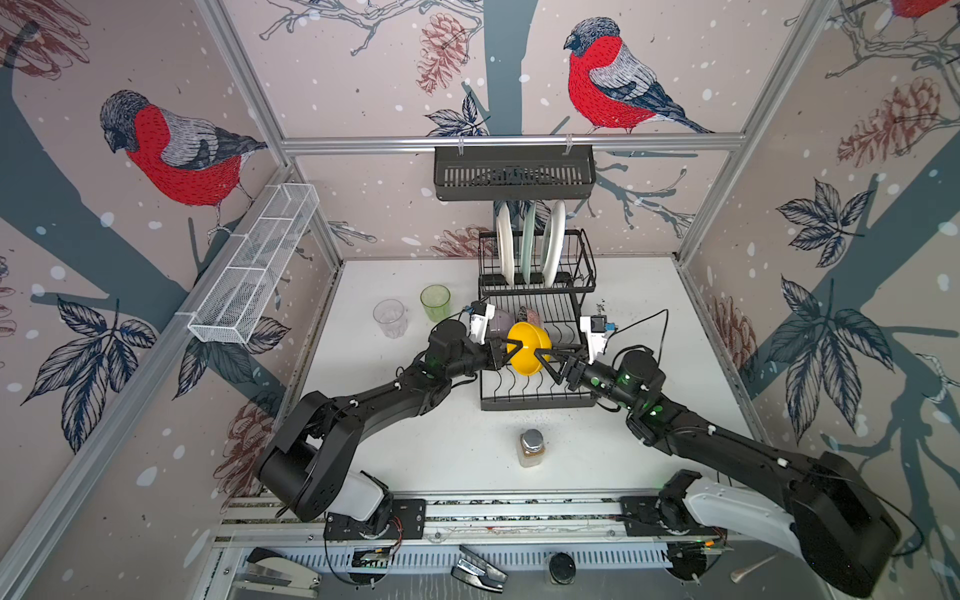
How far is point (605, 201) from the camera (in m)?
1.11
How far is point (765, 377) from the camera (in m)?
0.91
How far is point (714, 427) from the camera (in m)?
0.55
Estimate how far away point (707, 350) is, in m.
1.02
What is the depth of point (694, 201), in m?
1.11
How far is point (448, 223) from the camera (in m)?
1.18
